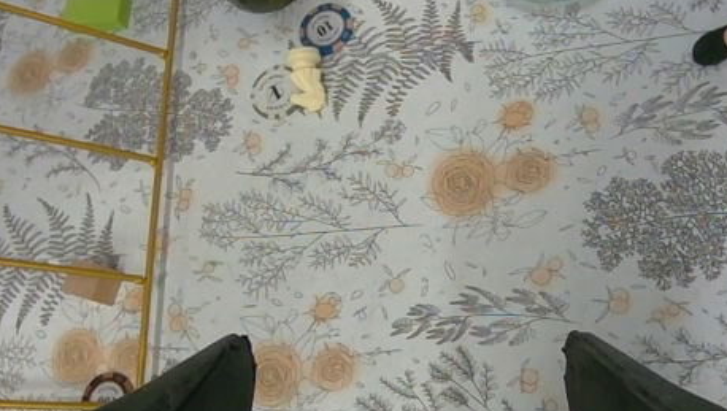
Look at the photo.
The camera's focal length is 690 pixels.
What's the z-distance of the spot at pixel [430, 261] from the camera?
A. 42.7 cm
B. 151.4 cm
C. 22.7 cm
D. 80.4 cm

A.

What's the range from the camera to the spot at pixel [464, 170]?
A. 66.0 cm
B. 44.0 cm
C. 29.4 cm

B.

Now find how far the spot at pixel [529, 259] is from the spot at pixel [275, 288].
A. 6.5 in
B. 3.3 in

A.

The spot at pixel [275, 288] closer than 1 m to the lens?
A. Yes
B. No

A.

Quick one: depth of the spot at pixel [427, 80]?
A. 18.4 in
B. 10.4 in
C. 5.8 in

A.

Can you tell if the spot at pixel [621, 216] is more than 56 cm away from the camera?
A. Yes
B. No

B.

